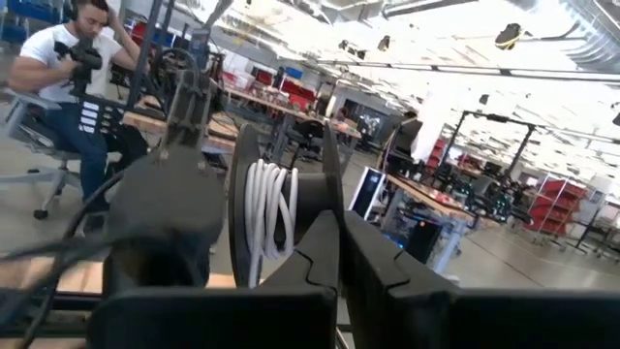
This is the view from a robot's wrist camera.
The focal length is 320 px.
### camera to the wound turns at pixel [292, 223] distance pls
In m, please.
That's 0.120 metres.

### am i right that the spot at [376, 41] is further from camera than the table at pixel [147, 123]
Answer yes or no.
yes

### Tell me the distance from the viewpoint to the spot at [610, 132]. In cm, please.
Roughly 461.1 centimetres from the viewpoint.

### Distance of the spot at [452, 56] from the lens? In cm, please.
Depth: 471.4 centimetres.

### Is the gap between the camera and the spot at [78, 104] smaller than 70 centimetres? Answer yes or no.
no

